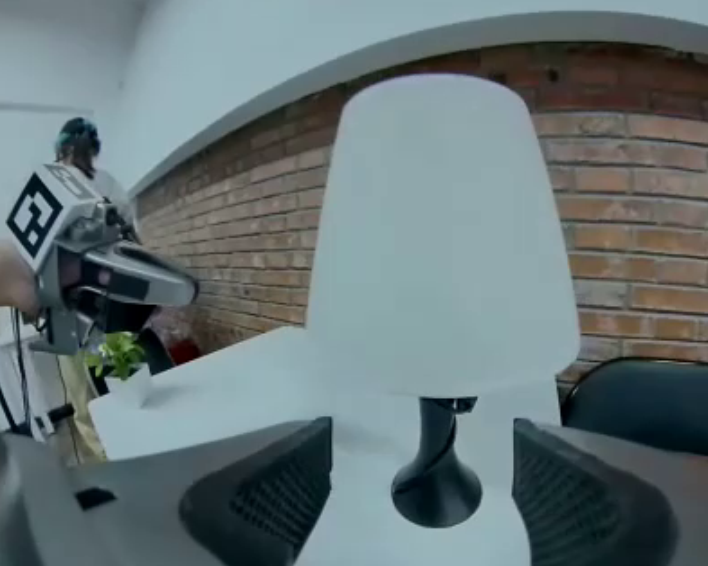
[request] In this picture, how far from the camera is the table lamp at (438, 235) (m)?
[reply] approximately 0.125 m
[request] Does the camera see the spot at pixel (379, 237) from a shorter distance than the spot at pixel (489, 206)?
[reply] nope
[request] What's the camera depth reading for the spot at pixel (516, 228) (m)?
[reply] approximately 0.119 m
